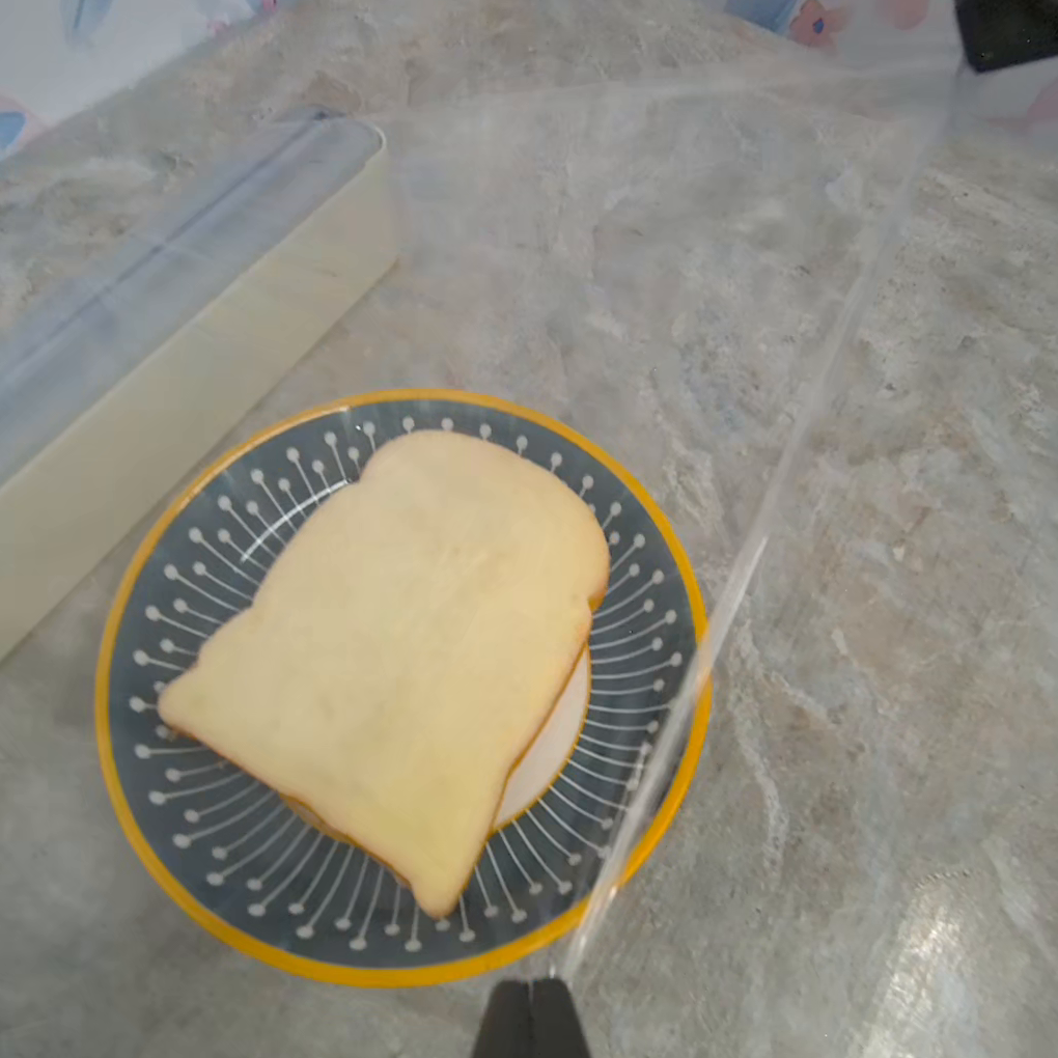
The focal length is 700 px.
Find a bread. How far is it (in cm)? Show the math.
Pixel: (376, 689)
Opposite edges: (305, 804), (545, 471)
Size in the image = sqrt((545 - 305)**2 + (804 - 471)**2) = 410 px
Real size ~ 13.5 cm
Depth = focal length * real size / size in the image = 700 * 13.5 / 410 = 23.0 cm
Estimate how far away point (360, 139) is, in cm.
31.3
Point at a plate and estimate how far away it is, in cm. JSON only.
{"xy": [286, 892], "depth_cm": 20.7}
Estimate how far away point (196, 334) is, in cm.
27.6
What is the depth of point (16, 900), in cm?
23.0
